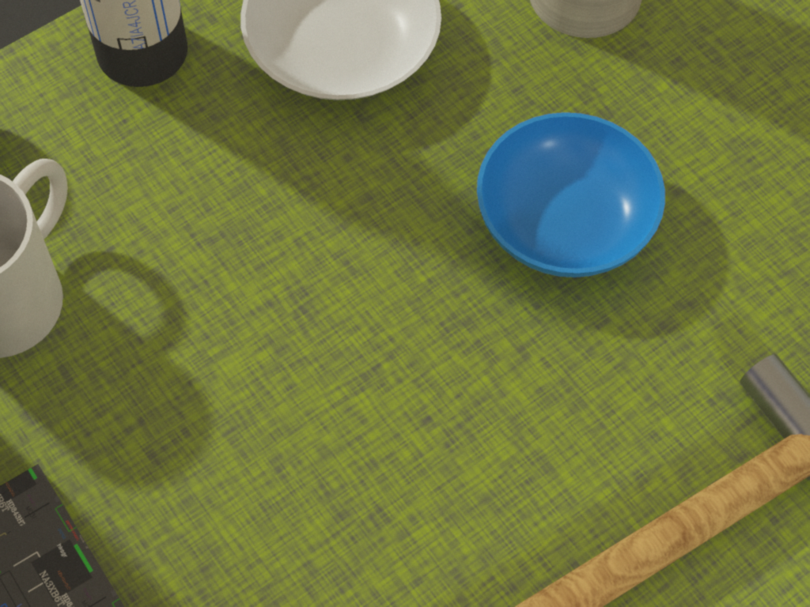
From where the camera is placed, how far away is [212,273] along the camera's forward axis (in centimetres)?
96.4

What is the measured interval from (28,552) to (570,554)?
298 mm

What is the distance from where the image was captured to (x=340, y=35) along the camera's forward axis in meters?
1.042

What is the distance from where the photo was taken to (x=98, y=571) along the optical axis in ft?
2.828

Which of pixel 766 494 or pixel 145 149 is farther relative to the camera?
pixel 145 149

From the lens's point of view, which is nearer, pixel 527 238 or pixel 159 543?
pixel 159 543

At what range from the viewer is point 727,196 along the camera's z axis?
0.991 meters

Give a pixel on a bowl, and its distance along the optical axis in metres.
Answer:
(340, 43), 1.040 metres

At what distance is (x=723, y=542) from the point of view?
0.886 m

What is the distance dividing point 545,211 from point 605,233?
3.9 cm

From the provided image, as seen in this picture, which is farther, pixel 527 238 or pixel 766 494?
pixel 527 238

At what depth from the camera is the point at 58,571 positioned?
33.94 inches

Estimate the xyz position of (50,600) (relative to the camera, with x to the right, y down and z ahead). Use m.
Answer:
(-0.191, 0.160, 0.854)

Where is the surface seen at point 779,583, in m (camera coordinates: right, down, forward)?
(0.206, 0.155, 0.876)

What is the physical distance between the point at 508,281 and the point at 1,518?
326 mm

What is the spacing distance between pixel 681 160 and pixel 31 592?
1.552ft

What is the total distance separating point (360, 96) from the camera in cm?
99.0

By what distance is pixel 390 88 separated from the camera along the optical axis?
0.998 metres
